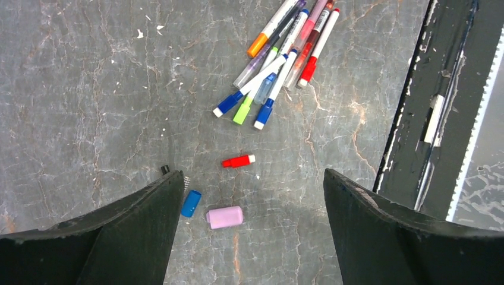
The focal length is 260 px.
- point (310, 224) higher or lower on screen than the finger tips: lower
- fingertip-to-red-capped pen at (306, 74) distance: 8 inches
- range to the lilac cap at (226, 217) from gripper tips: 7 inches
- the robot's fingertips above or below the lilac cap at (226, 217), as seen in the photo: above
